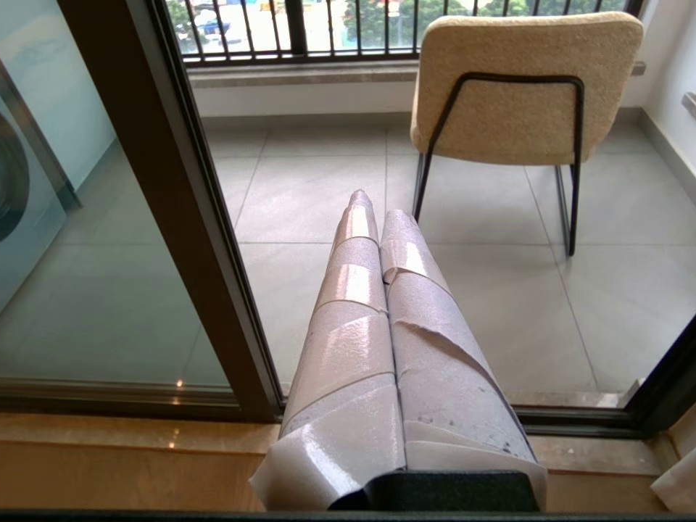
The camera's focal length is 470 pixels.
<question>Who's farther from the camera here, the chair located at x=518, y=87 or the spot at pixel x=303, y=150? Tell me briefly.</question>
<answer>I think the spot at pixel x=303, y=150.</answer>
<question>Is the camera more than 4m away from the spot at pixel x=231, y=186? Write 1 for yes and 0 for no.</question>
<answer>0</answer>
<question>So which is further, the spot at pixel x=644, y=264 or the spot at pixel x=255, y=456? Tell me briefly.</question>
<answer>The spot at pixel x=644, y=264, by depth.</answer>
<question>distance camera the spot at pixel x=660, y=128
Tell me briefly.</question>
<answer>2.10m from the camera.</answer>
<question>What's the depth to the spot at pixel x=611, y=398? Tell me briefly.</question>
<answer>That's 1.28m.</answer>
